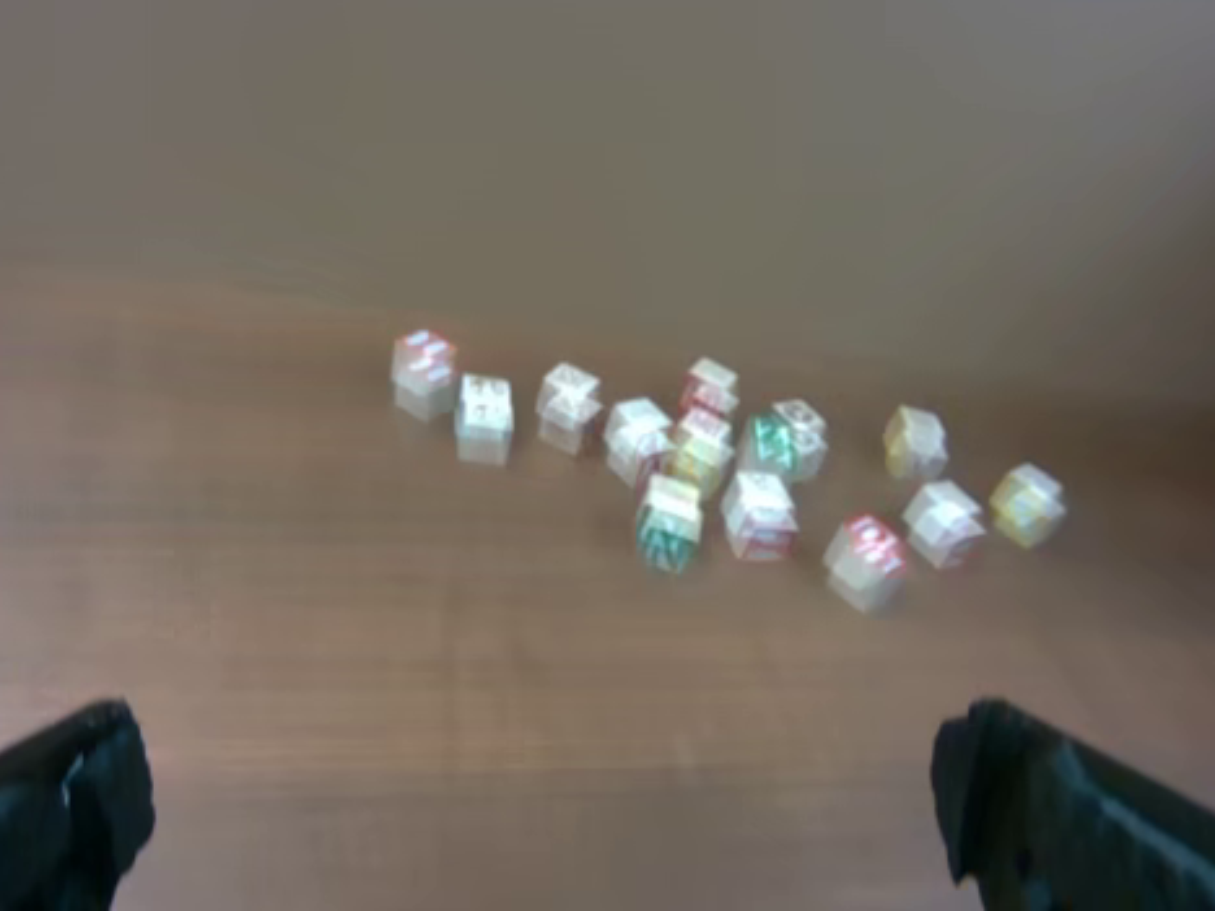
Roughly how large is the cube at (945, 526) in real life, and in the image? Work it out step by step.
Actual span ≈ 4.6 cm
Edge pixels: (914, 500), (970, 547)
Apparent span = sqrt((970 - 914)^2 + (547 - 500)^2) = 73 px
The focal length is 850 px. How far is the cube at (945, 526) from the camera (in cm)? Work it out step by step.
Distance from the camera = focal length * actual span / apparent span = 850 * 4.6 / 73 = 53.6 cm
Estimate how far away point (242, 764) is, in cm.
33.6
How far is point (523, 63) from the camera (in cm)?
55.2
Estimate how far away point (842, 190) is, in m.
0.647
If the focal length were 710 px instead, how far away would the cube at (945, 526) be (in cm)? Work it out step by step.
Distance from the camera = focal length * actual span / apparent span = 710 * 4.6 / 73 = 44.7 cm
